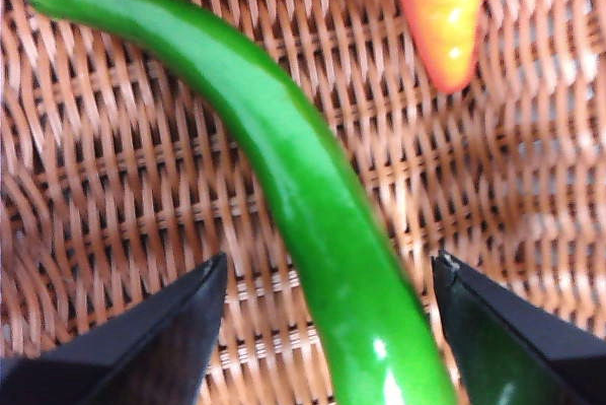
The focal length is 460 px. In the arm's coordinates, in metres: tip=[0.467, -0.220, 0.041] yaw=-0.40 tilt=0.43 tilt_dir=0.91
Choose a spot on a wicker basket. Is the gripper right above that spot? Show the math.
Wicker basket: pixel (567, 185)
Going straight down, the gripper lands at: (331, 267)
Error right in the image: about 0.066 m
Error up in the image: about 0.024 m
Image right, in the arm's axes = (cos(yaw), sin(yaw)) = (cos(-0.40), sin(-0.40)) = (0.921, -0.389)
Image up, in the arm's axes = (-sin(yaw), cos(yaw)) = (0.389, 0.921)
Move = error right * image right + error up * image up = 0.066 * (0.921, -0.389) + 0.024 * (0.389, 0.921) = (0.070, -0.004) m
Goal = tip + move = (0.467, -0.220) + (0.070, -0.004) = (0.537, -0.224) m
Distance to move = sqrt(0.070^2 + (-0.004)^2) = 0.070 m
Lined up (within 0.02 m)? 0.070 >= 0.02, so no
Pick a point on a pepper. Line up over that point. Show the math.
Pepper: pixel (305, 194)
Going straight down, the gripper lands at: (331, 267)
Error right in the image: about -0.009 m
Error up in the image: about 0.021 m
Image right, in the arm's axes = (cos(yaw), sin(yaw)) = (cos(-0.40), sin(-0.40)) = (0.921, -0.389)
Image up, in the arm's axes = (-sin(yaw), cos(yaw)) = (0.389, 0.921)
Move = error right * image right + error up * image up = -0.009 * (0.921, -0.389) + 0.021 * (0.389, 0.921) = (0.000, 0.023) m
Goal = tip + move = (0.467, -0.220) + (0.000, 0.023) = (0.467, -0.197) m
Distance to move = sqrt(0.000^2 + 0.023^2) = 0.023 m
Lined up already (within 0.02 m)? 0.023 >= 0.02, so no
